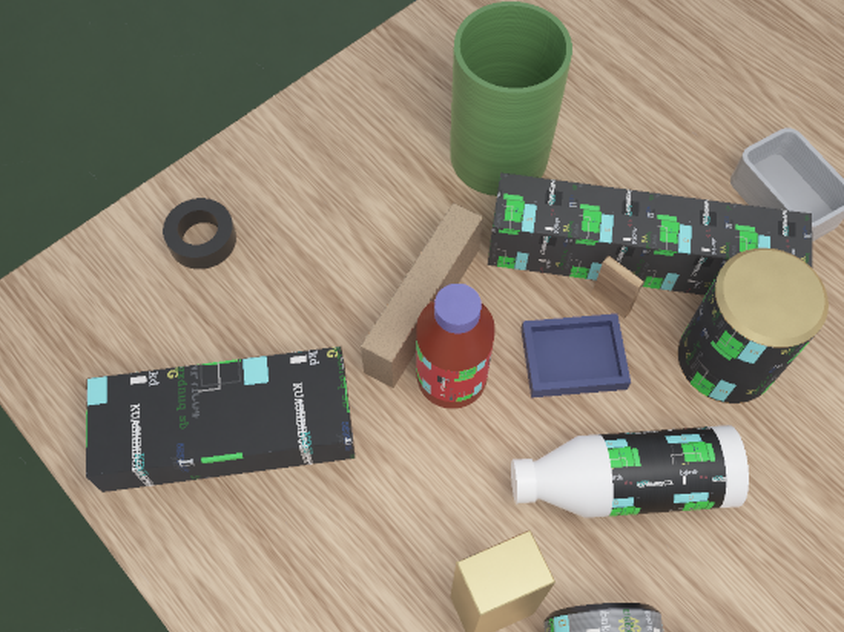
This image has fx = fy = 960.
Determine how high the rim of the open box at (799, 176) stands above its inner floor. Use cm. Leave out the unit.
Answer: 3
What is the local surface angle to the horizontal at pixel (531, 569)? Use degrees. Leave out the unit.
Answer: 0
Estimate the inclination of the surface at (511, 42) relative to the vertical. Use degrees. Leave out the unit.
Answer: 0
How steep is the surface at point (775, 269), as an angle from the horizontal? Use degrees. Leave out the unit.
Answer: 0
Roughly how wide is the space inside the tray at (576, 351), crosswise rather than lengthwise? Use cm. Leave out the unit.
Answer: 5
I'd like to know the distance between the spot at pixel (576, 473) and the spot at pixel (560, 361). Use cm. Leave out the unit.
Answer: 11
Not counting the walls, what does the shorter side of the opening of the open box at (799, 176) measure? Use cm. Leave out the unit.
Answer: 5
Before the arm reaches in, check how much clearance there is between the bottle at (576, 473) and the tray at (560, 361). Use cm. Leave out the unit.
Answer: 4
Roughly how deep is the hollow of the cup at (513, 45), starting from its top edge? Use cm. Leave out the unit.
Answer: 13
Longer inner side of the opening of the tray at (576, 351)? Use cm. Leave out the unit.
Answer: 6
